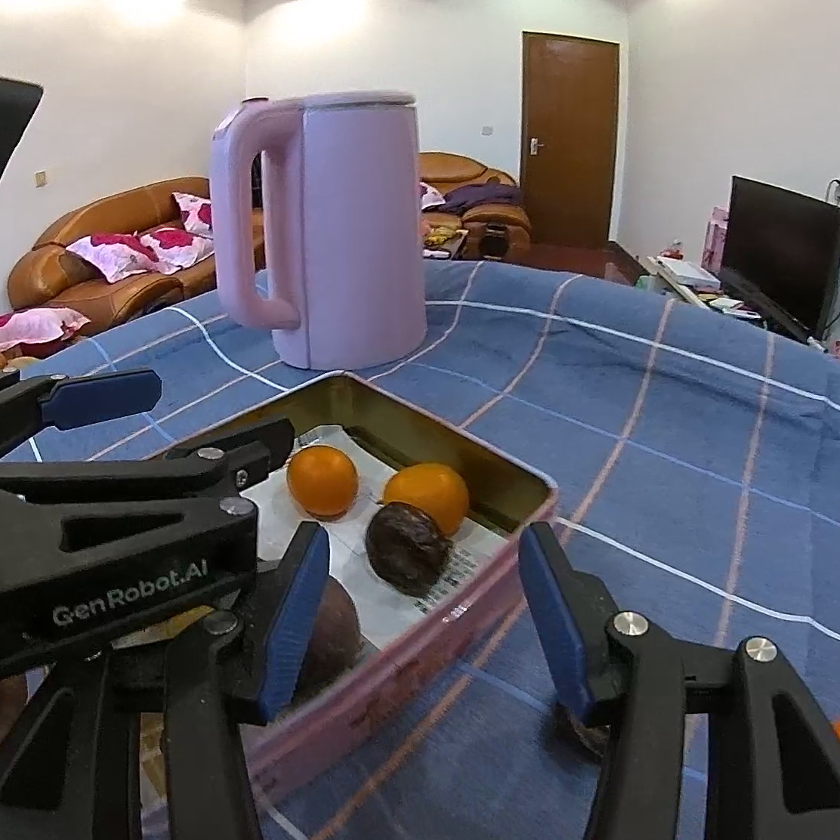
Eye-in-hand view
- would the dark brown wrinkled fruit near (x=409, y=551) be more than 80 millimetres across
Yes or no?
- no
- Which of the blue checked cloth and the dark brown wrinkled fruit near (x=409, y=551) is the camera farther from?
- the blue checked cloth
